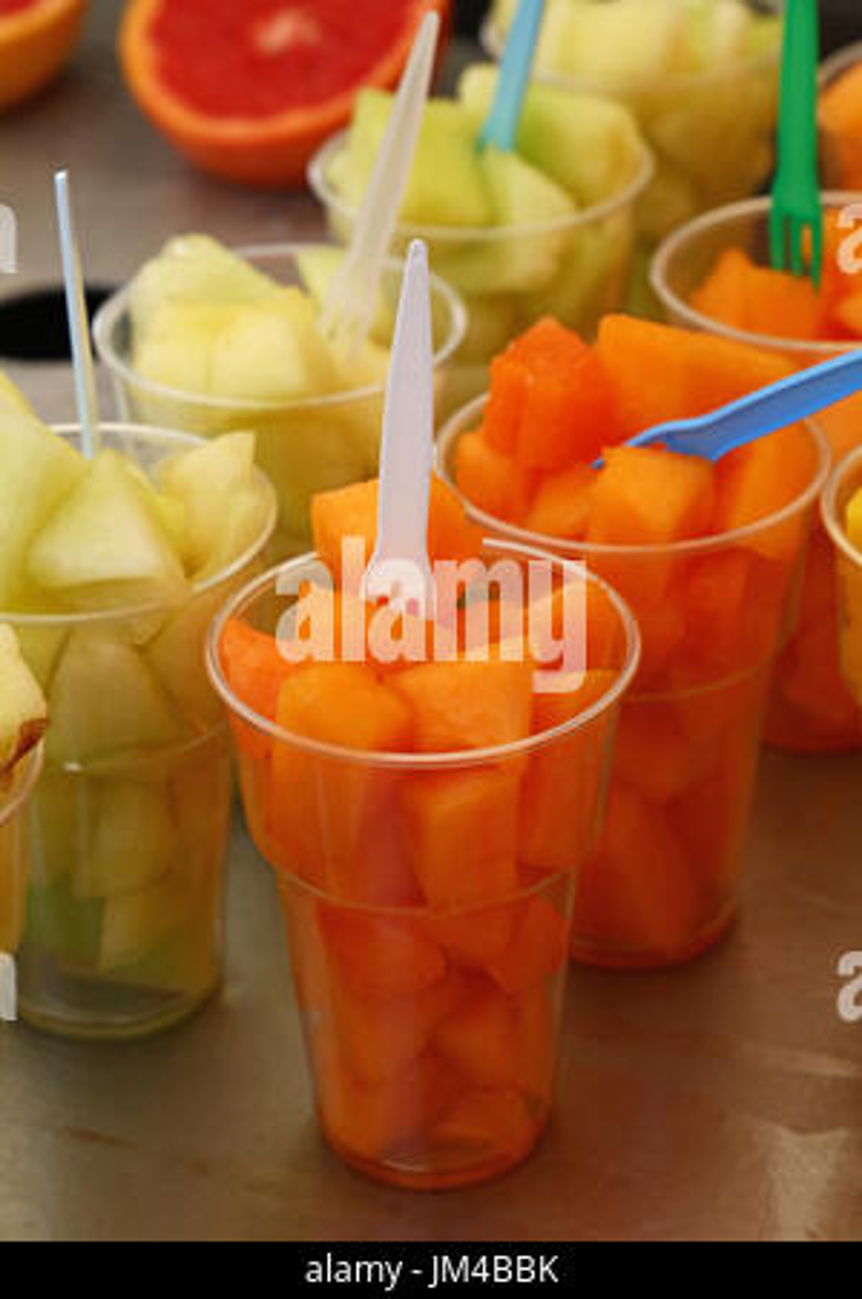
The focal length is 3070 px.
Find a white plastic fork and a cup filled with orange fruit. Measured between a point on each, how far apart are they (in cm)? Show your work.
White plastic fork: at (406, 455), depth ≈ 60.9 cm
Cup filled with orange fruit: at (423, 834), depth ≈ 60.5 cm
Offset across the image ≈ 7.5 cm
Depth offset = 60.9 - 60.5 = 0.4 cm
Straight-line distance = √(offset across the image² + depth offset²) = √(7.5² + 0.4²) = 7.5 cm
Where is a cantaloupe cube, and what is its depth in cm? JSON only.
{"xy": [550, 400], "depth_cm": 67.4}
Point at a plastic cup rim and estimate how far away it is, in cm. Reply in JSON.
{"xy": [426, 757], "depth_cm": 59.8}
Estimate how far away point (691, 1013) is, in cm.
71.1
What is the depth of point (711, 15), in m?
0.949
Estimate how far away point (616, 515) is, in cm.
66.3
